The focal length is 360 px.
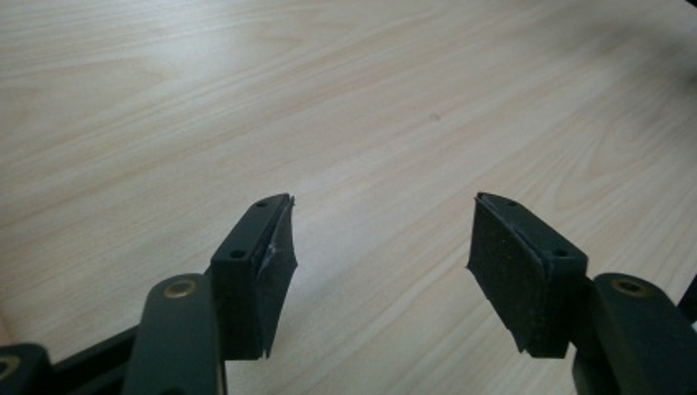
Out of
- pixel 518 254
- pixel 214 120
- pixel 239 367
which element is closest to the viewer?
pixel 518 254

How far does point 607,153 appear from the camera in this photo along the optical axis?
0.22m

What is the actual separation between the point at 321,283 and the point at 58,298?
92mm

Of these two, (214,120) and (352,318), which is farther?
(214,120)

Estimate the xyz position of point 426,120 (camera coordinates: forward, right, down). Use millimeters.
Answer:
(205, 45, -44)

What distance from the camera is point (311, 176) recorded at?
17.0 cm

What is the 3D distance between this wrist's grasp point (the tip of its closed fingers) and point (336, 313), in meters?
0.05

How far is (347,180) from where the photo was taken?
0.568 ft

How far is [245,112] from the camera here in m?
0.18

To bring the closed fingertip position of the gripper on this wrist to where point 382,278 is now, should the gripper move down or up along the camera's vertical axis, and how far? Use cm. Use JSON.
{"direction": "down", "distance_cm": 2.7}

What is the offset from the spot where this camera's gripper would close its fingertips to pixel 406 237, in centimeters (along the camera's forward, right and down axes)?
(5.0, 1.7, 1.1)

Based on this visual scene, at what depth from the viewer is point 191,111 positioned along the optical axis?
0.17m

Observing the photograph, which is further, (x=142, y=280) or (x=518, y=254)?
(x=142, y=280)

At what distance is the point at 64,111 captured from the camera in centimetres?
16.0

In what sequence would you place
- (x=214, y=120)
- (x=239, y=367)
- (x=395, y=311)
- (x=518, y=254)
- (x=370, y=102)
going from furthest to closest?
(x=370, y=102) → (x=214, y=120) → (x=395, y=311) → (x=239, y=367) → (x=518, y=254)

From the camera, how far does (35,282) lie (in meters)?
0.12

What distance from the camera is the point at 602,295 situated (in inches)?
2.41

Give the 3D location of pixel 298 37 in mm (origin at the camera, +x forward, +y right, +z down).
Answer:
(218, -31, -99)

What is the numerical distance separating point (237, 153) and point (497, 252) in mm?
126

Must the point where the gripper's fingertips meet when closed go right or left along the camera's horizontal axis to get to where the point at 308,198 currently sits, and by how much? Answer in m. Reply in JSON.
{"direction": "left", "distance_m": 0.028}

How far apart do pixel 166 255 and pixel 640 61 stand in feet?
1.22

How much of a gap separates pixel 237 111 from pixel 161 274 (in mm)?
87

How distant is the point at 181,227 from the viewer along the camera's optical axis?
0.14 meters

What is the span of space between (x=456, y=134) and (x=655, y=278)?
12.5 cm

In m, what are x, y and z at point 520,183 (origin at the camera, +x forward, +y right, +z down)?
(0.196, 0.094, -0.008)

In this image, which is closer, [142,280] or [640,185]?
[142,280]

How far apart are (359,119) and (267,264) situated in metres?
0.13
